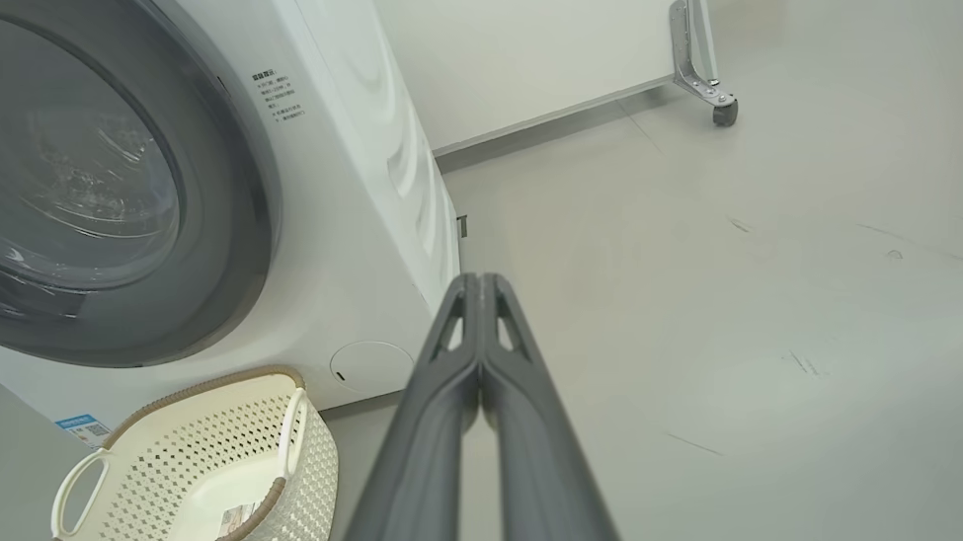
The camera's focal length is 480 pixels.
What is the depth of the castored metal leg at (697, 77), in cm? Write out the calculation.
Actual size ≈ 25.5 cm
Edge pixels: (669, 23), (723, 125)
Apparent size = √((723 - 669)² + (125 - 23)²) = 115 px
Depth = focal length × actual size / apparent size = 480 × 25.5 / 115 = 106.4 cm
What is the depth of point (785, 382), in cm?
54.9
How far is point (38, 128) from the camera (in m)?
0.46
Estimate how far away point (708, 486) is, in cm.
49.3
